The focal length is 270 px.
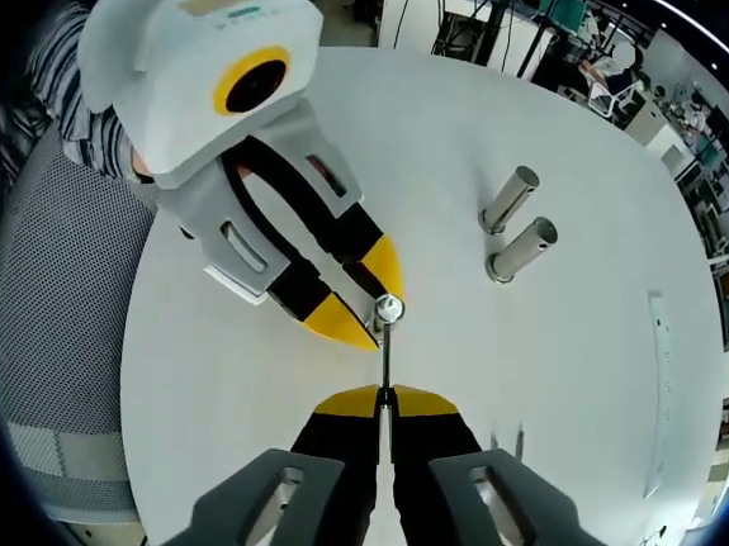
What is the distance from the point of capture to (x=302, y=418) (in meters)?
0.15

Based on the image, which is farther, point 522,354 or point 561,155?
point 561,155

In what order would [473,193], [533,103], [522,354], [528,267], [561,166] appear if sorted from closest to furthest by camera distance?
[522,354], [528,267], [473,193], [561,166], [533,103]

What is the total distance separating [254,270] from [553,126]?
1.467 ft

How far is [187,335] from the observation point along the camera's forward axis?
0.16m

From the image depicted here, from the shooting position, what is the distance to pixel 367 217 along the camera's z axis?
0.433 feet

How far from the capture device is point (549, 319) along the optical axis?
178mm

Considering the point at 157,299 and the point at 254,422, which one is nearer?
the point at 254,422

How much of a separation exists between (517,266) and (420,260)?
0.07 m

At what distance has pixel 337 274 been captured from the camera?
0.18 metres

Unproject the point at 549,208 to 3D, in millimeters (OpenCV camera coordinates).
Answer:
(190, -66, 222)

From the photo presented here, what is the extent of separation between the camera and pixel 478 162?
236 millimetres

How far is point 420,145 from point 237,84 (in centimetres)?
21.8

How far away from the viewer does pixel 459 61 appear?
34.4 centimetres

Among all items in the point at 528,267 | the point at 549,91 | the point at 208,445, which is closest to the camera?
the point at 208,445

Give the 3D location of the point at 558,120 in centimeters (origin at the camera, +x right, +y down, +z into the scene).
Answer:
(32.0, -25.1, 30.2)

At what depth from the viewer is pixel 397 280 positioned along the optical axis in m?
0.14

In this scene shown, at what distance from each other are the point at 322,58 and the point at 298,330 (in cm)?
39.6

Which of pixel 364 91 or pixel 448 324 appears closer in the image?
pixel 448 324

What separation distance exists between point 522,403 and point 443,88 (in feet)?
1.24

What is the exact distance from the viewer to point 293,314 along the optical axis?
4.53 inches

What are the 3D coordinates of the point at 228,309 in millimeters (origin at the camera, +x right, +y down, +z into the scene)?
(-95, 26, 170)

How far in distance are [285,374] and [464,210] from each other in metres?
0.19
